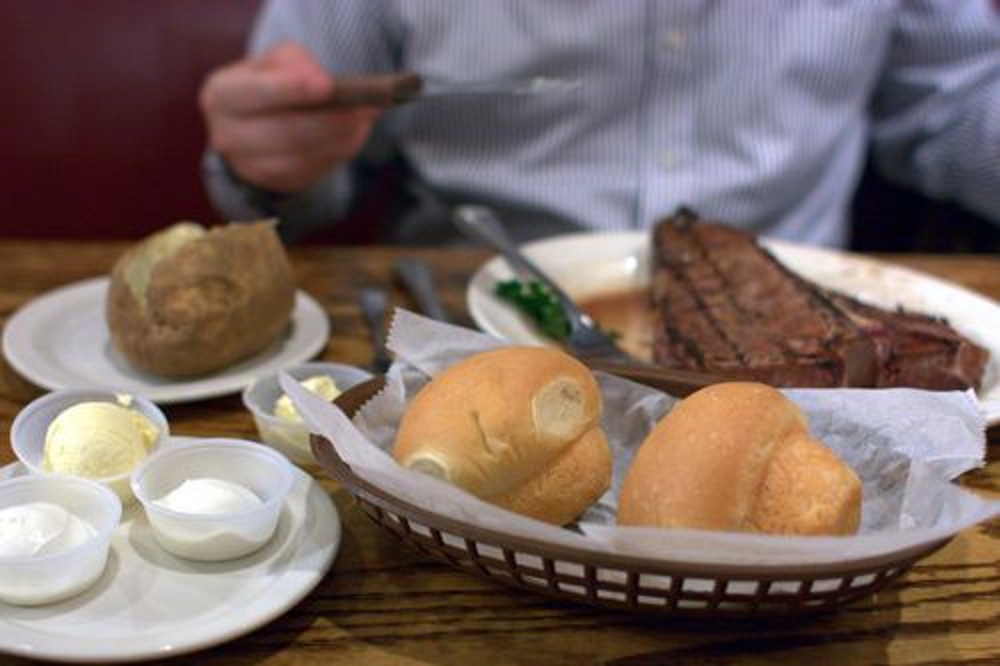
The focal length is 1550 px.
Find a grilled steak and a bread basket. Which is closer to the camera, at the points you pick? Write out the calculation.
Grilled steak: pixel (789, 319), depth ≈ 79.9 cm
Bread basket: pixel (601, 565), depth ≈ 55.4 cm
Compare the depths: 55.4 < 79.9
Closer: bread basket
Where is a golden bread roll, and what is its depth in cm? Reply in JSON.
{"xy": [739, 469], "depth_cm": 57.2}
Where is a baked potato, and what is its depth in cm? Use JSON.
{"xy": [199, 297], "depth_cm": 75.5}
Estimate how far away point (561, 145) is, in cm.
106.6
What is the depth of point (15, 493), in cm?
60.6
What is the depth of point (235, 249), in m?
0.770
